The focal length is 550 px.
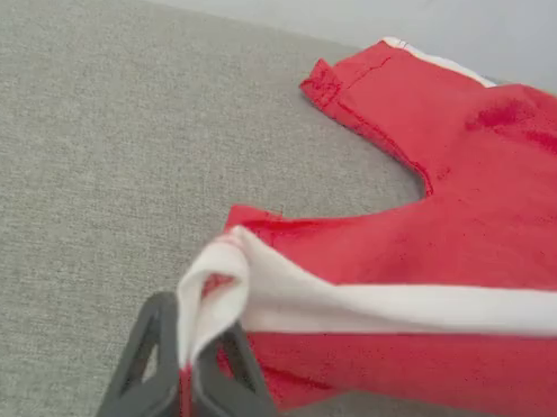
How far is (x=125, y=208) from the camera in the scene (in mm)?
213

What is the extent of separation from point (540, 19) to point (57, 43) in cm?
45.6

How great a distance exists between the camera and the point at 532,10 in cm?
54.8

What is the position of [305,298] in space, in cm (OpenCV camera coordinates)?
(0.6, 2.1, 13.2)

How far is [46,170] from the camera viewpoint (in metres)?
0.21

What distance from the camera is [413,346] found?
0.454 ft

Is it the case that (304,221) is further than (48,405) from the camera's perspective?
Yes

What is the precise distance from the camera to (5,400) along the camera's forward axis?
151mm

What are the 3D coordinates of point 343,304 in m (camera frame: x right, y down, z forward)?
(0.015, 0.023, 0.133)

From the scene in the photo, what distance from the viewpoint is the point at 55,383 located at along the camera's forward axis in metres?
0.16

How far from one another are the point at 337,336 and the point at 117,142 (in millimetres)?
145

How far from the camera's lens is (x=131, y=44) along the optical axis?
30.8 cm

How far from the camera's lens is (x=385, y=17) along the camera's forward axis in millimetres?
539

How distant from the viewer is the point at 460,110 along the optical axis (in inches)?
12.09

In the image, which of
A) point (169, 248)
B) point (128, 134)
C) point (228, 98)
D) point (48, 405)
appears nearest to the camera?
point (48, 405)

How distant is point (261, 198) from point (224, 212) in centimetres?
2.0

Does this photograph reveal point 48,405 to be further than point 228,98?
No

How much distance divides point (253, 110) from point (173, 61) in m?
0.06

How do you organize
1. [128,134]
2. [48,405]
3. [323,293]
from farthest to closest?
[128,134], [48,405], [323,293]

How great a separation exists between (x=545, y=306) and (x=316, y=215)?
0.11 meters

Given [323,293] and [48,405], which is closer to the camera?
[323,293]

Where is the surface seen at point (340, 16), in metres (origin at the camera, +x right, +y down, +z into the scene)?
(0.056, -0.179, 0.535)

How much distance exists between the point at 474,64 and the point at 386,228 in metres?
0.42
